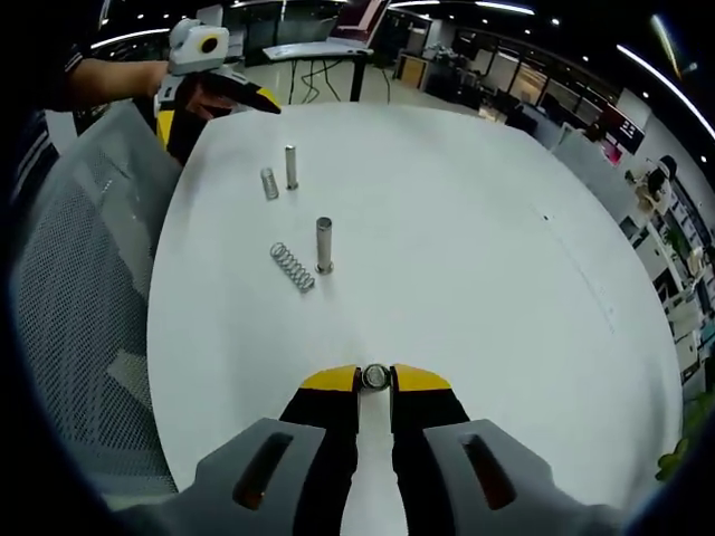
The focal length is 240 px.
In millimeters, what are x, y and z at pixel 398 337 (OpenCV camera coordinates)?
(25, 59, 182)

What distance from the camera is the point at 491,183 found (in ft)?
1.200

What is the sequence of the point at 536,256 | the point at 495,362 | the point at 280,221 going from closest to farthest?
1. the point at 495,362
2. the point at 280,221
3. the point at 536,256

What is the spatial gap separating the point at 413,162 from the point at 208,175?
321mm

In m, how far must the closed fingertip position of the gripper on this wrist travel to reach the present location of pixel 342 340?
0.054

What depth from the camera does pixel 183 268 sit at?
18.4 cm

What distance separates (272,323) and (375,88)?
4152 mm

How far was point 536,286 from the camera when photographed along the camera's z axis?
23.9 cm

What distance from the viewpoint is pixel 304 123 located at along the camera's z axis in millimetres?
399

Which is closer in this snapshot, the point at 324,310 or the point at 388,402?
the point at 388,402

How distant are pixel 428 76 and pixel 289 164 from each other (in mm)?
5072

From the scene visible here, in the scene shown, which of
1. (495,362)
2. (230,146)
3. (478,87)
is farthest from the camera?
(478,87)

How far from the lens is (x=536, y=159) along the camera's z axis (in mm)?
566

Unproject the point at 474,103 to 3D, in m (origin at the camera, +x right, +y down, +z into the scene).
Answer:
(2.289, -3.449, 3.823)

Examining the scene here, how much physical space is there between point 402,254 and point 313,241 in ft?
0.293

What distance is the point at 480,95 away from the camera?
3.666 meters

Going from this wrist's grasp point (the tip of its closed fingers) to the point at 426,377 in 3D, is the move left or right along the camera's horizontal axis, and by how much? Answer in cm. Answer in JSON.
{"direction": "right", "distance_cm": 2.1}

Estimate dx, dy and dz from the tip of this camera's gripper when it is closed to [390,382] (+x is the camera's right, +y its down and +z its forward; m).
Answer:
(0.008, 0.001, -0.012)

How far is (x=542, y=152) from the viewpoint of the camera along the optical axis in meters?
0.658

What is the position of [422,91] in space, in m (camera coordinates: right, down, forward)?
(1.127, -3.523, 3.773)

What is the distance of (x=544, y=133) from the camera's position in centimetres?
275.8

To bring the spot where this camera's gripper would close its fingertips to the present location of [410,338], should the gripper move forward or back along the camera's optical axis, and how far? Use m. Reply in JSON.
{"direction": "forward", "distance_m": 0.057}

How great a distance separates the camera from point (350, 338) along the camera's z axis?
176 millimetres

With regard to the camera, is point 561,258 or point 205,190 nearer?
point 205,190

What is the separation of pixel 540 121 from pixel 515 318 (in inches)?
182.56

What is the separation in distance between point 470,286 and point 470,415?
0.127 metres
